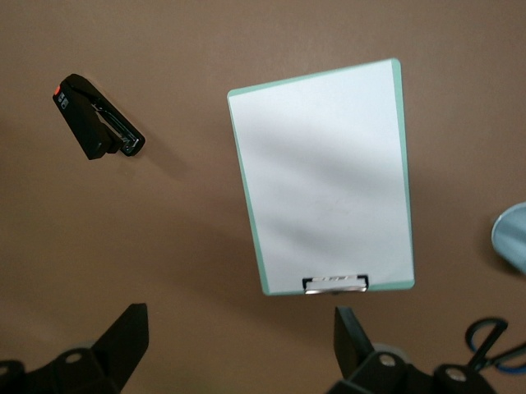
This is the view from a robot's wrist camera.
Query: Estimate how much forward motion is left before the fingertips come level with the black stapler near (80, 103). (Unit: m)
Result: 0.278 m
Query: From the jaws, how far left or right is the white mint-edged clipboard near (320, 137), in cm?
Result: 8.7 cm to the right
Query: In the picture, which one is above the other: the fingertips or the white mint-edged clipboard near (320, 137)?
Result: the white mint-edged clipboard near (320, 137)
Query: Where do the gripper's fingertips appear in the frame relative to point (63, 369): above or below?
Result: above
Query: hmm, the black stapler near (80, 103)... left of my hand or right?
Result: left
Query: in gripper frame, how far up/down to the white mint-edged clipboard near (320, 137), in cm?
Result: 11.0 cm up
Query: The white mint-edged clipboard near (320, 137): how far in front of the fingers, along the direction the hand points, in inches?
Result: 10.7 in
